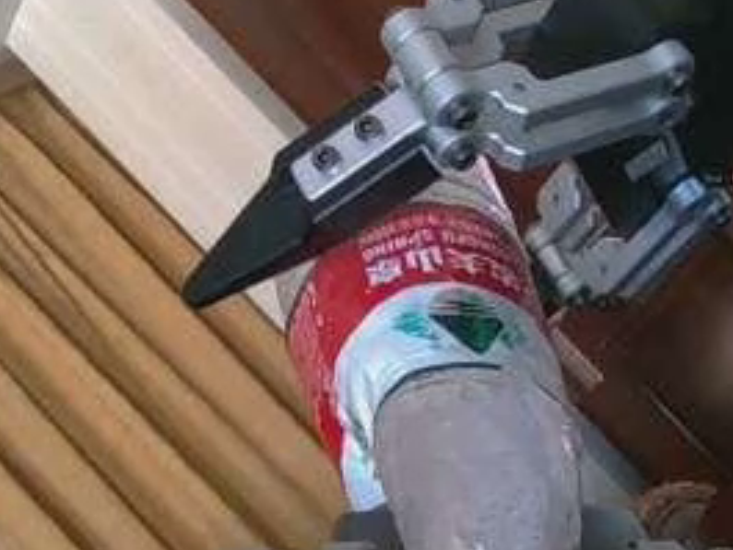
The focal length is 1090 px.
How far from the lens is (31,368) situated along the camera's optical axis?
2678mm

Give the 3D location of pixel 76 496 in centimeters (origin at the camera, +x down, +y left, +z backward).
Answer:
(50.5, 65.9, -252.3)

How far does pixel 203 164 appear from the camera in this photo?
2.454 m

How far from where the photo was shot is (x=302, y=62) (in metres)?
2.232

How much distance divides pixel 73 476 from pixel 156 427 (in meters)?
0.258

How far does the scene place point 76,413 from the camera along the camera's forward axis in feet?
8.762

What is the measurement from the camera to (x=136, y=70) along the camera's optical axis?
95.93 inches

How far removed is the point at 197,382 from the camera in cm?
287.7

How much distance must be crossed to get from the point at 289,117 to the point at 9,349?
0.970 m

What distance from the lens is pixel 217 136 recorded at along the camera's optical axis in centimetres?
239.1

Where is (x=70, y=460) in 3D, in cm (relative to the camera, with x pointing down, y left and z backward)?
(43.0, 68.3, -256.8)

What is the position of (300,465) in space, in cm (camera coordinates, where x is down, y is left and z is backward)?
(50.0, 17.1, -287.1)

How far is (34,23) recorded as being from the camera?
2.558 meters

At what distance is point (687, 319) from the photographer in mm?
2330
